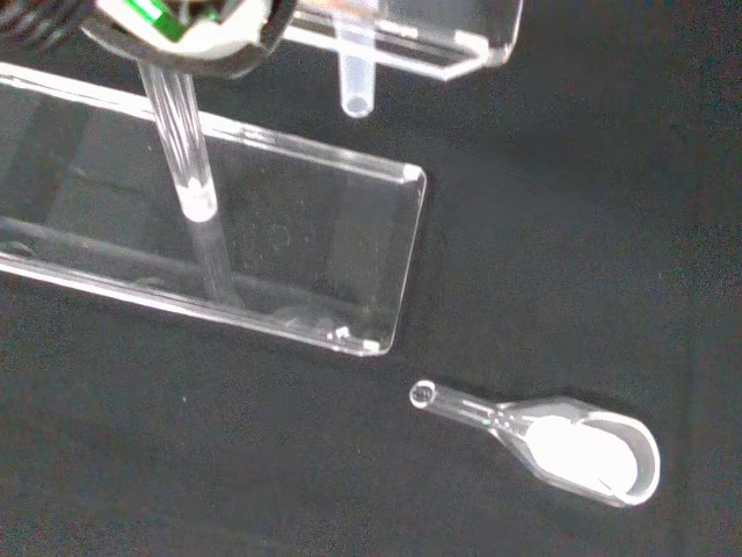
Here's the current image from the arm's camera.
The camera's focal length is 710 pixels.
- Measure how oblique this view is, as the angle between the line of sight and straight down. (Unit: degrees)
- 23°
